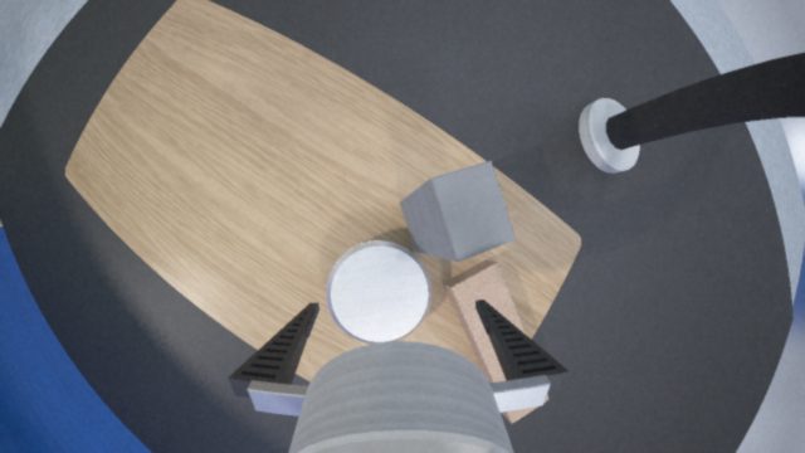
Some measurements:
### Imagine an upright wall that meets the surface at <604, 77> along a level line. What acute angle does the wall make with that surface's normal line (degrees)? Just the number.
0

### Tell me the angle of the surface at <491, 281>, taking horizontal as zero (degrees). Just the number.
0

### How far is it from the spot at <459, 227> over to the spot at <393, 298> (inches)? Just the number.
4.2

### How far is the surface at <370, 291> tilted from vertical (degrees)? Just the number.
90

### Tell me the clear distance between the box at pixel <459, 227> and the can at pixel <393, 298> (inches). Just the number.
0.2

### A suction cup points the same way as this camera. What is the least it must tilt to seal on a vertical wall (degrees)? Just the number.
81

